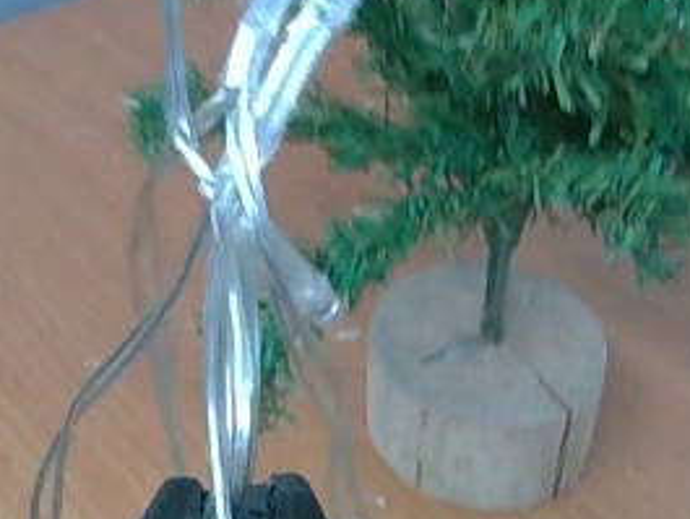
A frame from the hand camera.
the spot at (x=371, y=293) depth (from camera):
518 mm
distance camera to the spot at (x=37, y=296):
513 mm
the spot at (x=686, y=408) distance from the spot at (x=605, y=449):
46 mm
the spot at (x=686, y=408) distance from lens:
465 mm
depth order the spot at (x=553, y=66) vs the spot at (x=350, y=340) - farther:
The spot at (x=350, y=340)
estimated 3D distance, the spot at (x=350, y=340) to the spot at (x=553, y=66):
279 mm
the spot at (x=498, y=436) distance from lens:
395 mm
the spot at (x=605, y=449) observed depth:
447 mm
